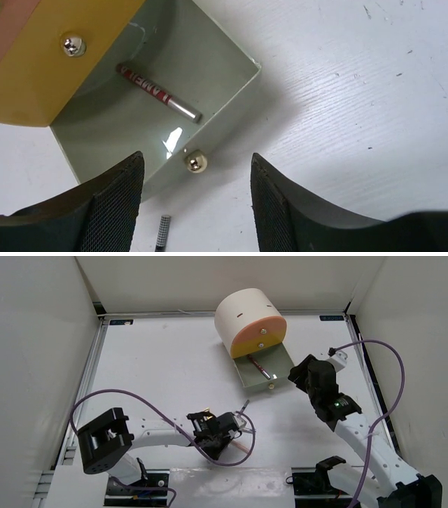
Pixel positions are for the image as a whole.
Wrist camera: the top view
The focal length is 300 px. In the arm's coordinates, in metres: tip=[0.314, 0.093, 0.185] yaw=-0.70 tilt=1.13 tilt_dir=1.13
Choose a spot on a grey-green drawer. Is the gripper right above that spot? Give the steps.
Grey-green drawer: at (209, 69)
Going straight down, the gripper lands at: (284, 170)
Error right in the picture ~ -0.070 m
Error up in the picture ~ 0.108 m
Picture right, in the arm's axes = (cos(yaw), sin(yaw)) = (cos(-0.70), sin(-0.70)) = (0.765, -0.644)
Picture up, in the arm's axes = (-sin(yaw), cos(yaw)) = (0.644, 0.765)
Move = error right * picture right + error up * picture up = -0.070 * (0.765, -0.644) + 0.108 * (0.644, 0.765) = (0.016, 0.128) m
New position = tip + move = (0.314, 0.093) + (0.016, 0.128) = (0.330, 0.221) m
Distance to move = sqrt(0.016**2 + 0.128**2) = 0.129 m
Lined up (within 0.02 m)? 0.129 >= 0.02, so no
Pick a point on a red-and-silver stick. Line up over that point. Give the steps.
Red-and-silver stick: at (160, 94)
Going straight down, the gripper lands at: (284, 170)
Error right in the picture ~ -0.136 m
Error up in the picture ~ 0.090 m
Picture right, in the arm's axes = (cos(yaw), sin(yaw)) = (cos(-0.70), sin(-0.70)) = (0.765, -0.644)
Picture up, in the arm's axes = (-sin(yaw), cos(yaw)) = (0.644, 0.765)
Move = error right * picture right + error up * picture up = -0.136 * (0.765, -0.644) + 0.090 * (0.644, 0.765) = (-0.046, 0.156) m
New position = tip + move = (0.314, 0.093) + (-0.046, 0.156) = (0.268, 0.249) m
Distance to move = sqrt((-0.046)**2 + 0.156**2) = 0.163 m
Lined up already (within 0.02 m)? 0.163 >= 0.02, so no
